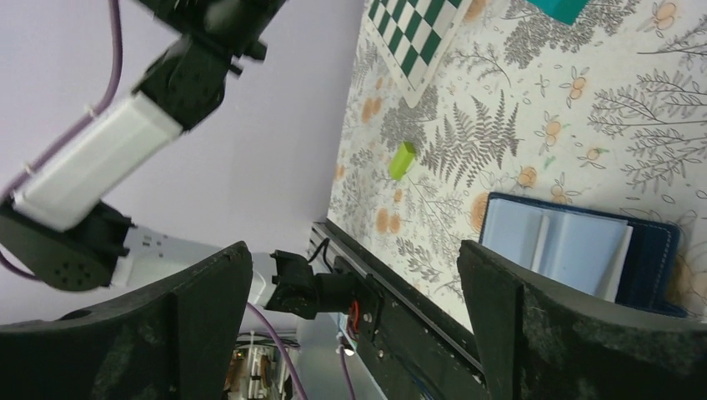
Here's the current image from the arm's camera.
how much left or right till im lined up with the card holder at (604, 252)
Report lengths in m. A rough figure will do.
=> Maybe 0.15 m right.
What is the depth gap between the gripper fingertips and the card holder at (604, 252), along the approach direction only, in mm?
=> Approximately 32 mm.
